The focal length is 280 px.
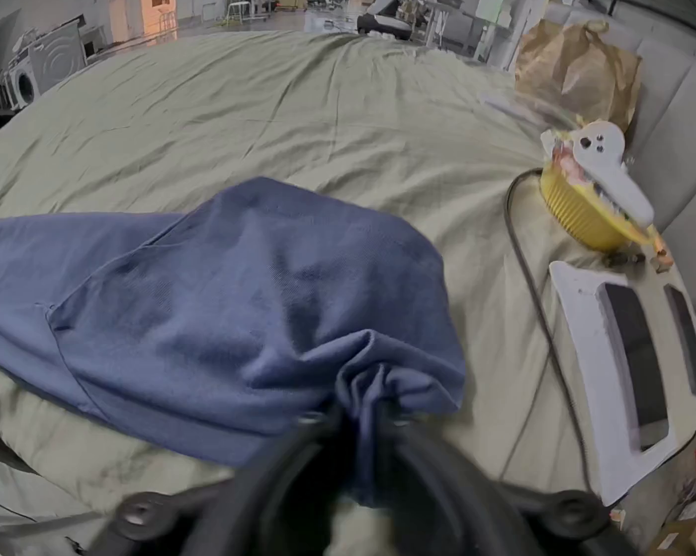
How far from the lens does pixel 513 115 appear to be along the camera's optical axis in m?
0.403

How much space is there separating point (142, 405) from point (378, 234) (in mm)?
147

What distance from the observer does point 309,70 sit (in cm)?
40.0

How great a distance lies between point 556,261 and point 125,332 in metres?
0.323

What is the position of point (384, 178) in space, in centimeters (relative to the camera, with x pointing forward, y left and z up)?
(23.9, -3.2, 8.8)

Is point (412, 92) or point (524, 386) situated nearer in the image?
point (524, 386)

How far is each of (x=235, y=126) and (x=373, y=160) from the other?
6.34 inches

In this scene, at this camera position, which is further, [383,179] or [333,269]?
[383,179]

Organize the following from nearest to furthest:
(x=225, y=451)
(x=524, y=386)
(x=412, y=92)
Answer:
1. (x=225, y=451)
2. (x=524, y=386)
3. (x=412, y=92)

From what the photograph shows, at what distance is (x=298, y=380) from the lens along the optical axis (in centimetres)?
10.5

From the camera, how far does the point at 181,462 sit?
0.342 ft

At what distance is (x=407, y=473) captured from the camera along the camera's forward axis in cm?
6.4

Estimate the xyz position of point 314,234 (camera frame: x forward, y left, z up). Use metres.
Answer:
(0.133, 0.016, 0.021)

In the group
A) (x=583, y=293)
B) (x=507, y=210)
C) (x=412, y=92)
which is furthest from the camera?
(x=412, y=92)

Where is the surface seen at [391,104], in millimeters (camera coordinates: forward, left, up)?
(344, -59, 244)

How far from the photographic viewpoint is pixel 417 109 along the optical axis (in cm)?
34.4

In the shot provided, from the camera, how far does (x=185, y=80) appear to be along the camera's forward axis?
0.362 m

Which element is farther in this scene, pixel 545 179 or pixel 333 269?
pixel 545 179

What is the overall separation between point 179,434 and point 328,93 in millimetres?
414

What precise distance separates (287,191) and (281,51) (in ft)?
1.873

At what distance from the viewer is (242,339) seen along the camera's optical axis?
0.108 m

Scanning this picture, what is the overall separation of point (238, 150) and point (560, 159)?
334 millimetres

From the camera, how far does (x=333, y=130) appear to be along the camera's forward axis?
0.916 feet
